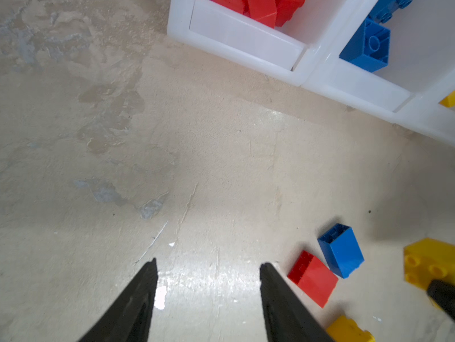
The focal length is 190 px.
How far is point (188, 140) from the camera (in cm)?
17.1
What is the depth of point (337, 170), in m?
0.211
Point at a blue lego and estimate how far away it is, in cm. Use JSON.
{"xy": [339, 245], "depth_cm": 19.0}
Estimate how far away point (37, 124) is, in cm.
14.2
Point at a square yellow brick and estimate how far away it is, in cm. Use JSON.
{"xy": [345, 331], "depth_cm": 18.9}
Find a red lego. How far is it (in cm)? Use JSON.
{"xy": [310, 274], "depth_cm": 18.1}
